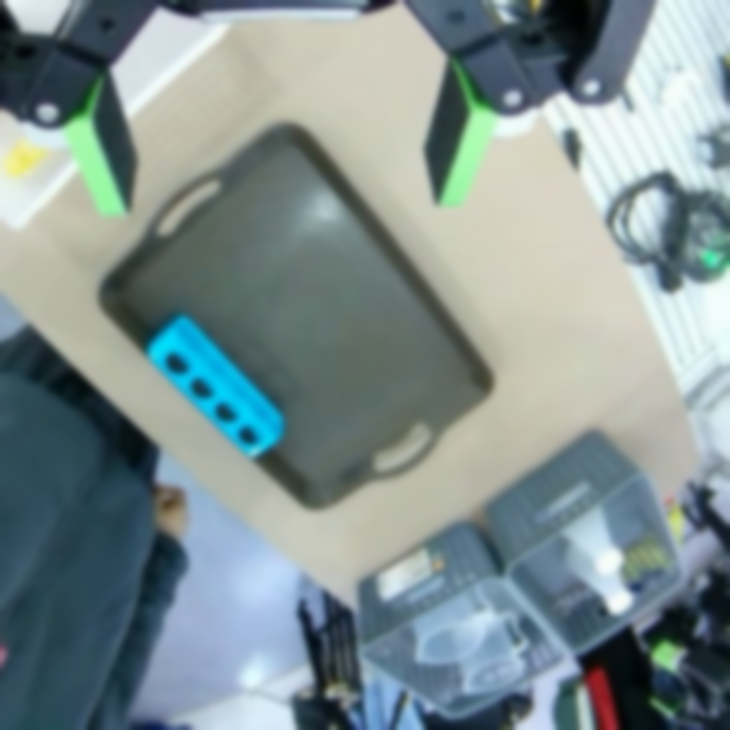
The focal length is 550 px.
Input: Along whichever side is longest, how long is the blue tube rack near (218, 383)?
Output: Roughly 6.8 inches
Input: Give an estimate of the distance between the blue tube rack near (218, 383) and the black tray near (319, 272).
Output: Roughly 6.3 inches
